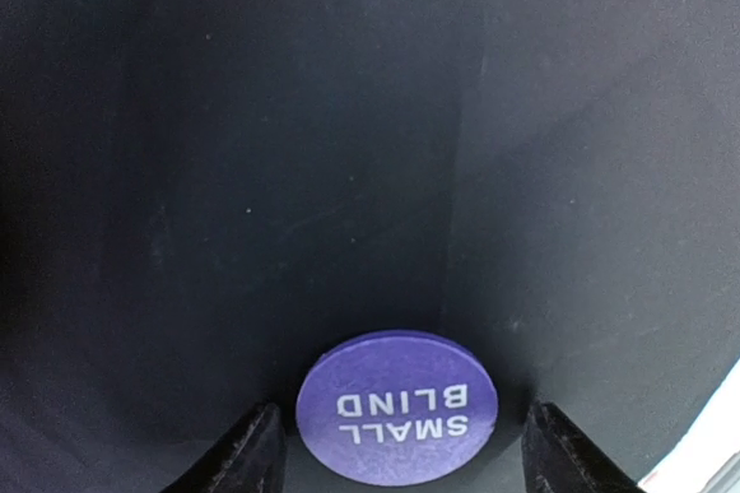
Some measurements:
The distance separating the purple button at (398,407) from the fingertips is 0.7 cm.
